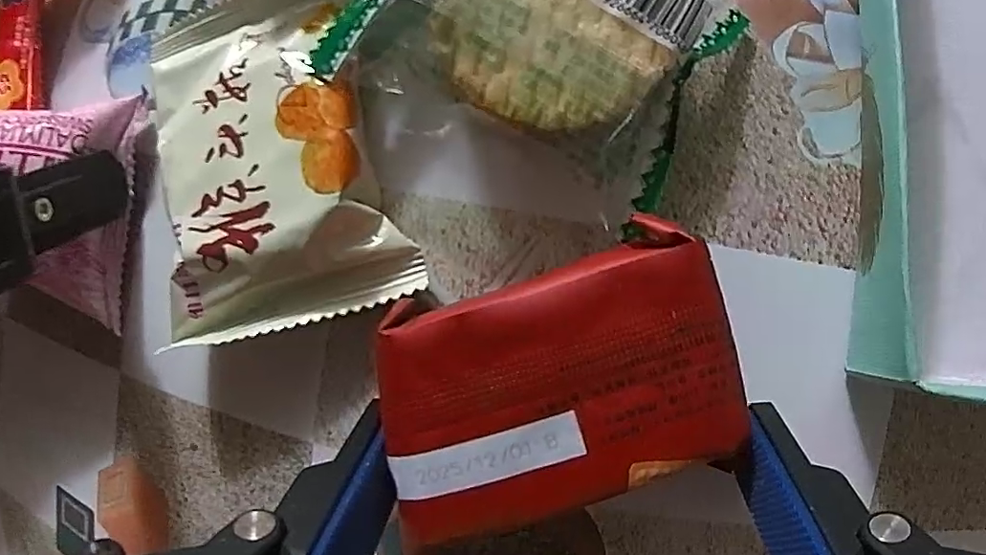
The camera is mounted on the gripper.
The picture puts the red foil-wrapped block at a depth of 9.7 cm.
The true width of the red foil-wrapped block is 4.1 cm.
The real-world length of the red foil-wrapped block comes to approximately 6.4 cm.
The shallow mint-green box lies at roughly 10.9 cm from the camera.
